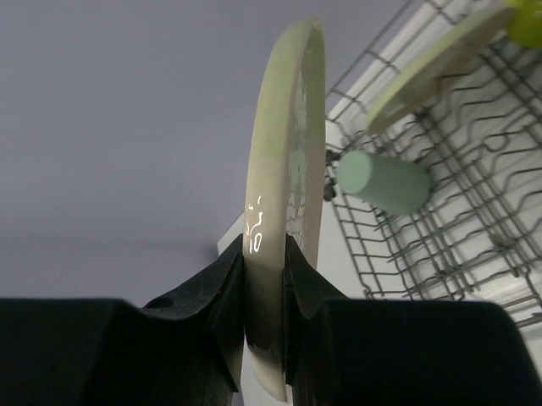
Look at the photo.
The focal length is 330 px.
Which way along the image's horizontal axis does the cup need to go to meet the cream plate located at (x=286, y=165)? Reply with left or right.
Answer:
left
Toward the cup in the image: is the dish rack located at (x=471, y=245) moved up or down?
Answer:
up
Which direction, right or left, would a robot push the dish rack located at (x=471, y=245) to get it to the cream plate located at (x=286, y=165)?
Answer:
left
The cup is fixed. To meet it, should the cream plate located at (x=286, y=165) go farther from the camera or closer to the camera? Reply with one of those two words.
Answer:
farther
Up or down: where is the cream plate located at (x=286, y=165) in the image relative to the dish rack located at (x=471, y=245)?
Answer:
up
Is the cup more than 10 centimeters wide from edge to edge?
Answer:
no
